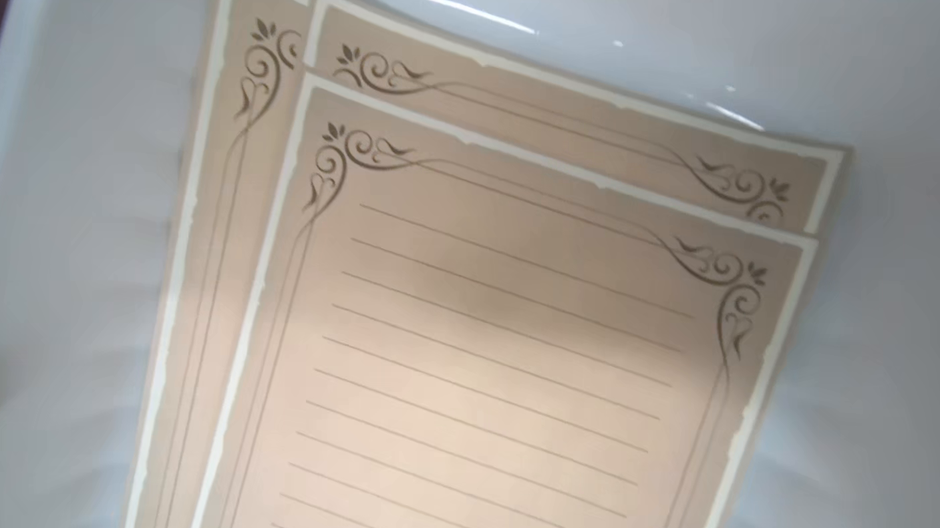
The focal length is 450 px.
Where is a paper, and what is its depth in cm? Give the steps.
Location: (765, 177)
Edge pixels: (310, 35), (831, 195)
Apparent size = √((831 - 310)² + (195 - 35)²) = 545 px
Physical size ≈ 18.2 cm
Depth = focal length × physical size / apparent size = 450 × 18.2 / 545 = 15.0 cm
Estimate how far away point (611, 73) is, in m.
0.149
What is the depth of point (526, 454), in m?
0.167
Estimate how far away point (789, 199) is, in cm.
15.1
